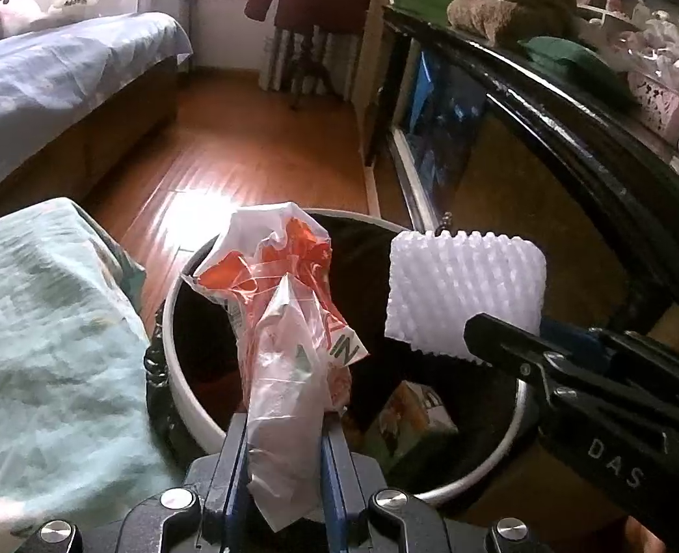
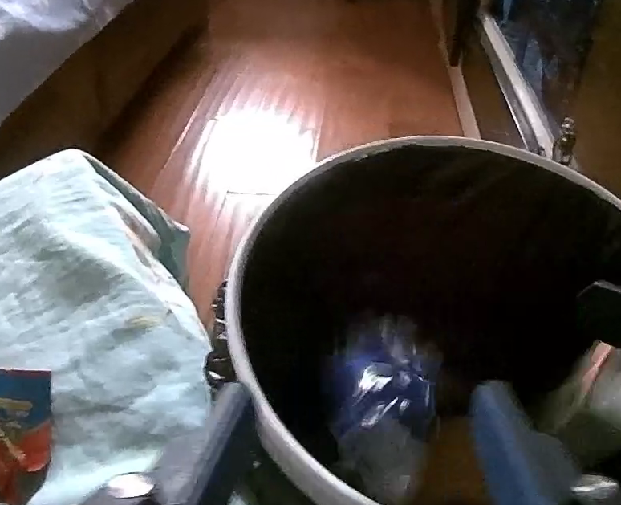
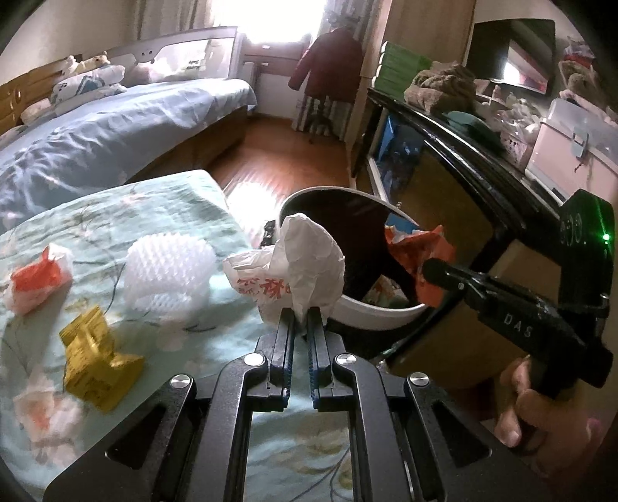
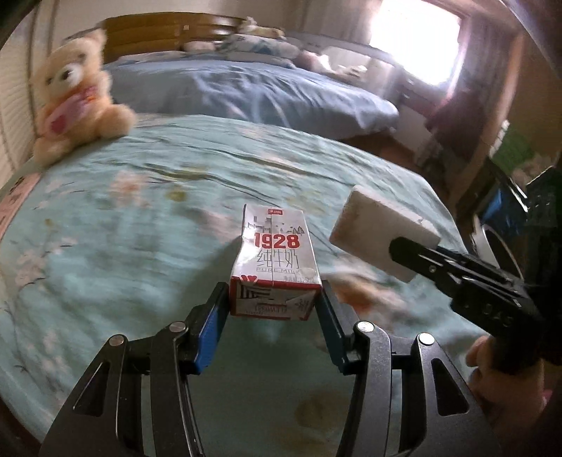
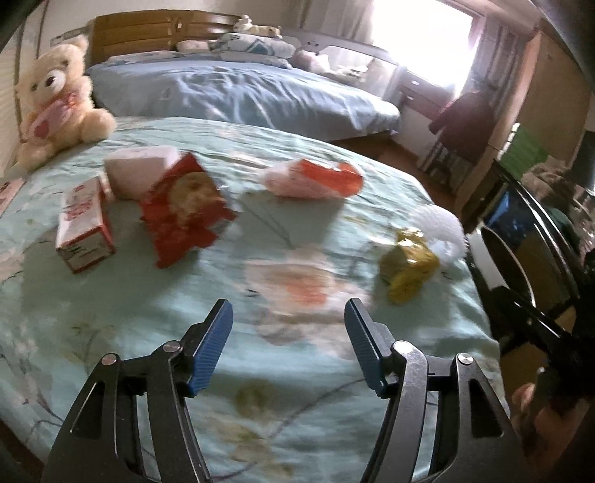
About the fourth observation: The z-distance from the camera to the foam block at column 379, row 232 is 14cm.
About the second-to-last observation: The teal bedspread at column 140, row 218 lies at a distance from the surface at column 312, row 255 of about 16cm.
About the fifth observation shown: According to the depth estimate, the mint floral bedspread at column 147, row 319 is 13cm from the camera.
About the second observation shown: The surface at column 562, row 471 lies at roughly 7cm from the camera.
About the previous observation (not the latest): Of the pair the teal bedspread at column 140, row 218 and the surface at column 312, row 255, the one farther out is the teal bedspread at column 140, row 218.
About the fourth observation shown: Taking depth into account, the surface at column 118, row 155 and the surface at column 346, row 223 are 30cm apart.
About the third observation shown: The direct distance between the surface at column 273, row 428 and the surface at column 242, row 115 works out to 178cm.
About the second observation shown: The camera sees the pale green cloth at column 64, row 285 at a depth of 22cm.
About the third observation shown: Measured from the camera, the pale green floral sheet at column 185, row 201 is 29cm away.
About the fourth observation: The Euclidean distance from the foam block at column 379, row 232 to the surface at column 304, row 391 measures 12cm.
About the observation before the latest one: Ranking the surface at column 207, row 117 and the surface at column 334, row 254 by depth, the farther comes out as the surface at column 207, row 117.
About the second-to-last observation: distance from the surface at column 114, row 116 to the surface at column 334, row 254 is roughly 37cm
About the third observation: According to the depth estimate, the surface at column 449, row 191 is 36cm from the camera.
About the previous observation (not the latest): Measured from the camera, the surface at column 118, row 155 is 24cm away.
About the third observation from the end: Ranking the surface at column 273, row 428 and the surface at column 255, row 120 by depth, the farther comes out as the surface at column 255, row 120.
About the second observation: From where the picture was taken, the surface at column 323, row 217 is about 24cm away.
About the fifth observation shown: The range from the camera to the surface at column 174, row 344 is 7cm.
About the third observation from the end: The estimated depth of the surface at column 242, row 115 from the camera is 147cm.
